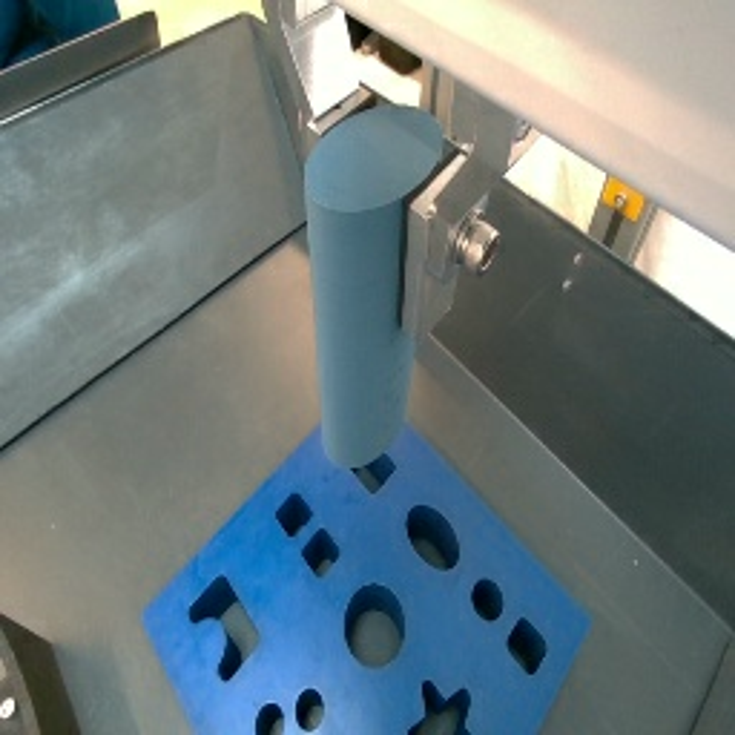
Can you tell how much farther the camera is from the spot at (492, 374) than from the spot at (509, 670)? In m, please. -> around 0.160 meters
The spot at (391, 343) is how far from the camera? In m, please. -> around 0.138 meters
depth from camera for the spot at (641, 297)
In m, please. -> around 0.337 meters
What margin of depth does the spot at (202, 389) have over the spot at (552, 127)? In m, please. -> around 0.400 meters
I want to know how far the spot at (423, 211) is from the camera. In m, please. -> around 0.105 meters
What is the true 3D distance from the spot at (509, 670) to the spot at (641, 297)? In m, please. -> around 0.227 meters
